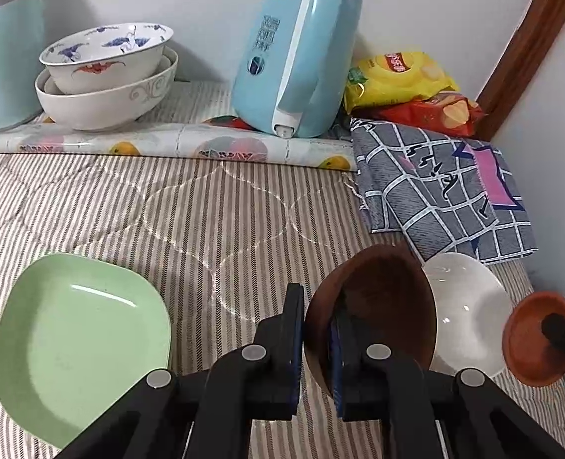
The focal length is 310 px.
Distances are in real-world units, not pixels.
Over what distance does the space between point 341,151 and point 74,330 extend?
0.329 meters

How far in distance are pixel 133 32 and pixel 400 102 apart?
408 mm

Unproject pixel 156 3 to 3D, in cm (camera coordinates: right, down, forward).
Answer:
(-19.3, -31.9, 32.6)

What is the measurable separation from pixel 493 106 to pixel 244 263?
23.05 inches

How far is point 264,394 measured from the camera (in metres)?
0.067

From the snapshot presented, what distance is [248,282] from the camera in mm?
262

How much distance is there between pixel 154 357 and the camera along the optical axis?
191mm

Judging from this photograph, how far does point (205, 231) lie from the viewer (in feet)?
0.930

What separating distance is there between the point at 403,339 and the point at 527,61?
0.610m

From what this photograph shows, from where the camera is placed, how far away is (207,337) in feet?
0.743

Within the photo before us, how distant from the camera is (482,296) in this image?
250mm

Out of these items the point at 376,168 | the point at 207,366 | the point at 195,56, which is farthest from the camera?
the point at 195,56

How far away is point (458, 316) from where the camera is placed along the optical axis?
0.257m

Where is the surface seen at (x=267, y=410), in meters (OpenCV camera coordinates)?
(-0.005, 0.044, 0.066)

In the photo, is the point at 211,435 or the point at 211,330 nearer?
the point at 211,435

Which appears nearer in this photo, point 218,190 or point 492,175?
point 218,190

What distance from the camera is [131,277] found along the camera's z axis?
20.2 centimetres

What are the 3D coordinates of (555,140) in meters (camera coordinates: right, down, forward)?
(0.484, -0.156, 0.365)

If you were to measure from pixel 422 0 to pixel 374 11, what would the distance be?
0.290 ft

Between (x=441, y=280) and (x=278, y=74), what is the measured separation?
0.893 feet

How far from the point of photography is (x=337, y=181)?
1.189 feet

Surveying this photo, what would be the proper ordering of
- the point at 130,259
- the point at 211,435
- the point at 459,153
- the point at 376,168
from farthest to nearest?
the point at 459,153 → the point at 376,168 → the point at 130,259 → the point at 211,435

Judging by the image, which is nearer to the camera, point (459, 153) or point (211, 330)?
point (211, 330)
